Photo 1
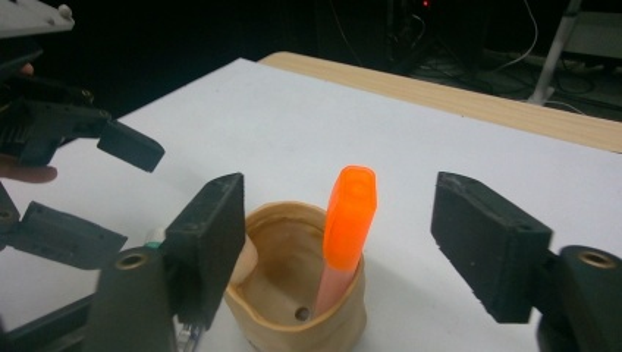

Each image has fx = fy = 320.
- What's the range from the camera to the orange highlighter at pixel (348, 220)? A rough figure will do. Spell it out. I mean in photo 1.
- eleven centimetres
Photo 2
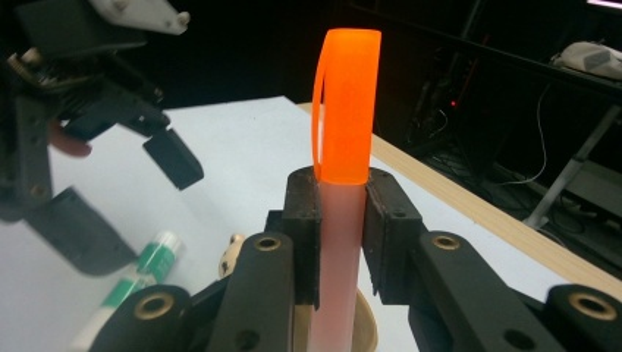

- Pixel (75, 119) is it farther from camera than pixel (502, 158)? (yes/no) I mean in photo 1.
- no
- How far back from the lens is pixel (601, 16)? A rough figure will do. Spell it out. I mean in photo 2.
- one hundred seventeen centimetres
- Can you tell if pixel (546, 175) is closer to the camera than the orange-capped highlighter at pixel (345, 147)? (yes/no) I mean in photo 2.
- no
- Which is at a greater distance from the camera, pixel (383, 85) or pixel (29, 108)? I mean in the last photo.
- pixel (383, 85)
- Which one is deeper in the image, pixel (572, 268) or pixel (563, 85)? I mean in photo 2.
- pixel (563, 85)
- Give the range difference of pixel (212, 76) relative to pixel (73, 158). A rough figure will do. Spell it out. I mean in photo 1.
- fourteen centimetres
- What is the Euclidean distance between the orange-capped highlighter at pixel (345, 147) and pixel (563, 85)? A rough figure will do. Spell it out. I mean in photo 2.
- one hundred two centimetres
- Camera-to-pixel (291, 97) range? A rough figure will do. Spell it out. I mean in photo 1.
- forty-four centimetres
